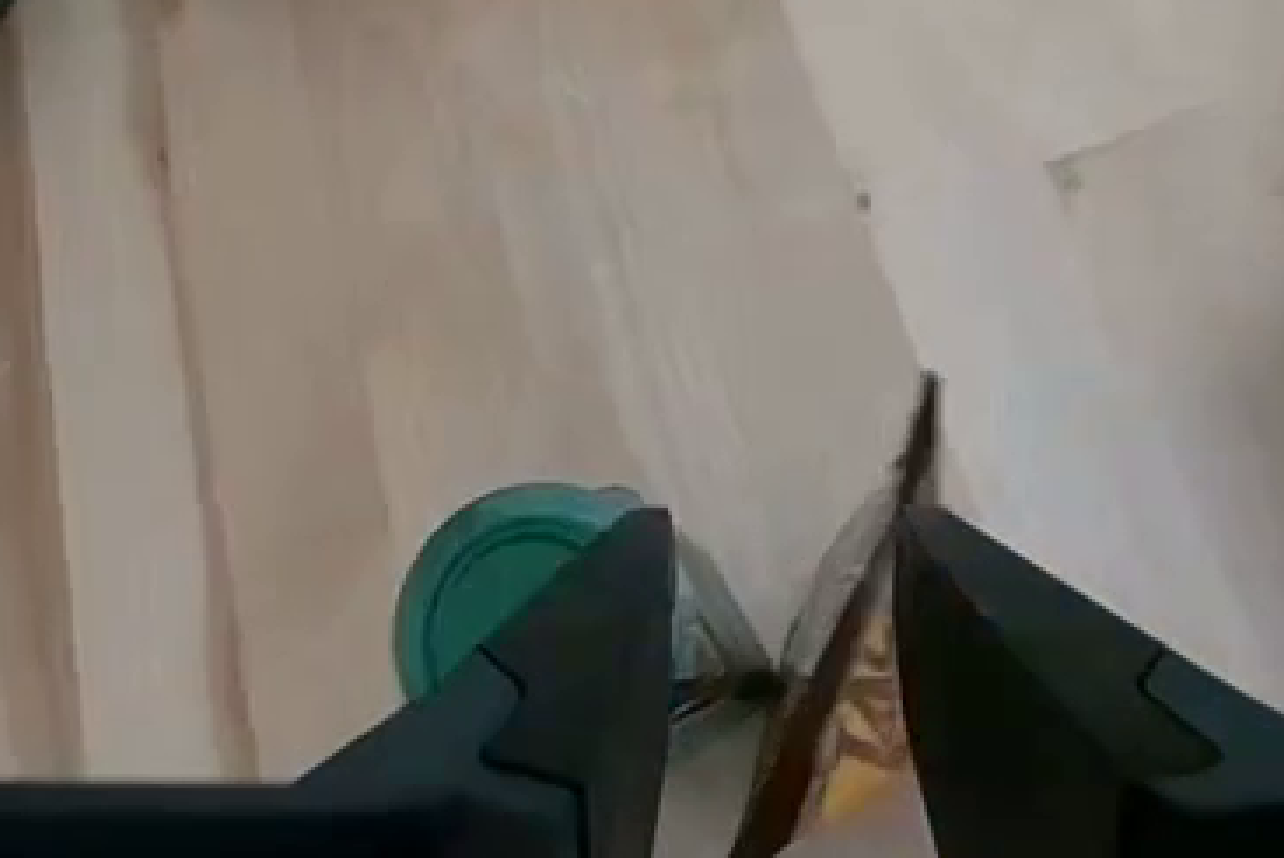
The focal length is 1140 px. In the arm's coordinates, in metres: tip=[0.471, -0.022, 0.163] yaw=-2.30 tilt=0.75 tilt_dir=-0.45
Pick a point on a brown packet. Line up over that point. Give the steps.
Brown packet: pixel (834, 730)
Spot straight below the gripper: (896, 676)
Gap right in the image ~ -0.005 m
Gap up in the image ~ -0.014 m
Image right, in the arm's axes = (cos(yaw), sin(yaw)) = (cos(-2.30), sin(-2.30)) = (-0.666, -0.746)
Image up, in the arm's axes = (-sin(yaw), cos(yaw)) = (0.746, -0.666)
Move = gap right * image right + gap up * image up = -0.005 * (-0.666, -0.746) + (-0.014) * (0.746, -0.666) = (-0.007, 0.013) m
Target = tip + move = (0.471, -0.022) + (-0.007, 0.013) = (0.464, -0.009) m
Distance to move = sqrt((-0.007)**2 + 0.013**2) = 0.015 m
Already lined up (within 0.02 m)? 0.015 < 0.02, so yes
